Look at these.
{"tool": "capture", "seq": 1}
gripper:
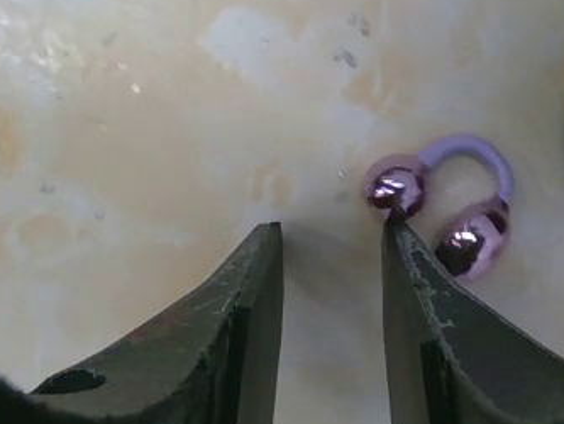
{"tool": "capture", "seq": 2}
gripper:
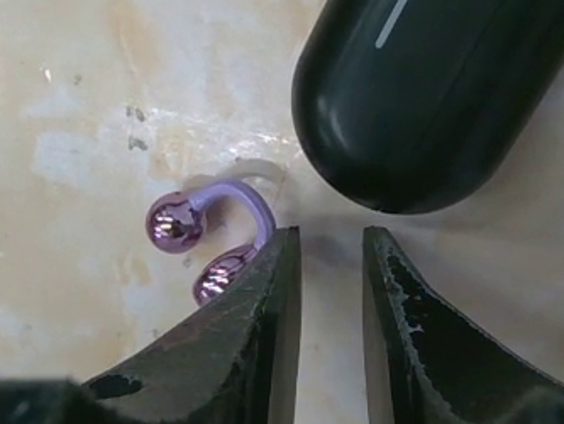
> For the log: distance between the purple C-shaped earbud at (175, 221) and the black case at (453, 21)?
0.075 meters
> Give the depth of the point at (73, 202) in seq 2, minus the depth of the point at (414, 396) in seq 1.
0.076 meters
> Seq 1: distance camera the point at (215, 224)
0.154 meters
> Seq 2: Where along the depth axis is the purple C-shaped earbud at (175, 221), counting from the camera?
0.157 meters
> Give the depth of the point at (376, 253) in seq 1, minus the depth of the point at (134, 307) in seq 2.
-0.026 meters
